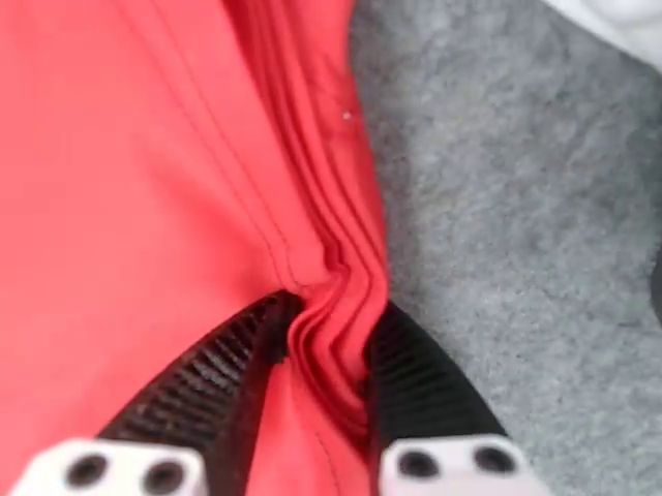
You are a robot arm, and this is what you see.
1. Looking at this photo, what's the depth of point 409,311? Report lengths in millimeters. Number only.
118
2. please estimate depth for point 572,142
Report lengths in millimeters. Number only.
96
3. Say how far point 388,384 is from point 631,117. Report lengths in millimeters. Number only.
72
4. What's the range from the camera to point 418,85? Report lengths in millimeters. Number only.
93
